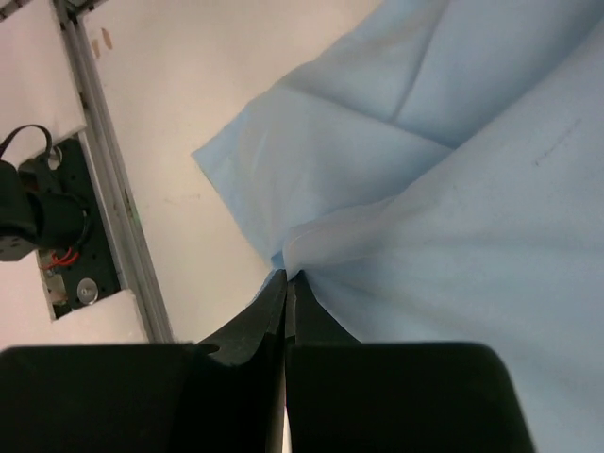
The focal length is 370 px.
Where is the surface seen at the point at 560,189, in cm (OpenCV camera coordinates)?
(16.9, -2.6, 24.3)

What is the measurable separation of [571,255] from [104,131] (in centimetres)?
48.0

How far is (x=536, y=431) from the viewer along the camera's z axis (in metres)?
0.253

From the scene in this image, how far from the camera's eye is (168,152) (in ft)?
1.352

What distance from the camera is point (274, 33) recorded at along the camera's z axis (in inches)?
14.82

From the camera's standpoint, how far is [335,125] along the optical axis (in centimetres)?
32.9

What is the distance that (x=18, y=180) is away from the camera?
1.148 ft

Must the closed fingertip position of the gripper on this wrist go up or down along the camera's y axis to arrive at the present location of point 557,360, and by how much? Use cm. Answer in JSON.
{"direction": "down", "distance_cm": 6.9}

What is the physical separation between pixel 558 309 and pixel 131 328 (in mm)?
404

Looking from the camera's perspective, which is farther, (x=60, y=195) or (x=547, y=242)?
(x=60, y=195)

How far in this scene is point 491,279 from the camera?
0.259m

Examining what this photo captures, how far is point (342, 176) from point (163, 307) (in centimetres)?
24.2

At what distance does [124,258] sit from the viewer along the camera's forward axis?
42.4cm

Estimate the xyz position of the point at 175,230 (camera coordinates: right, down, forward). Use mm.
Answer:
(-140, 2, 406)

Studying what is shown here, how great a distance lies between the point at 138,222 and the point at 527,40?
406mm

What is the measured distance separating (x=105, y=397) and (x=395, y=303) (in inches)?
10.02

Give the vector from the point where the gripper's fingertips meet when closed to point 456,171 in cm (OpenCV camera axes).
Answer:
(11.1, -6.0, 10.9)

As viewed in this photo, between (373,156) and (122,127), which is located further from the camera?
(122,127)

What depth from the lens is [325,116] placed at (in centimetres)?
33.3

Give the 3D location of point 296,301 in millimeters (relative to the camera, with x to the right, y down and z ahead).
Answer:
(-2, 20, 106)

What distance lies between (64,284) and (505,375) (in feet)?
1.685

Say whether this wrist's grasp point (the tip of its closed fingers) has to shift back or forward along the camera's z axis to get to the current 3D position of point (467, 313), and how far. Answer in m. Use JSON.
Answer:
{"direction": "forward", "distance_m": 0.114}

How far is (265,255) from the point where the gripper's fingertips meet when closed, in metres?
0.222

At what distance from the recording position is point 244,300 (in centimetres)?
37.6

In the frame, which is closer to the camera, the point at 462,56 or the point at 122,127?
the point at 462,56
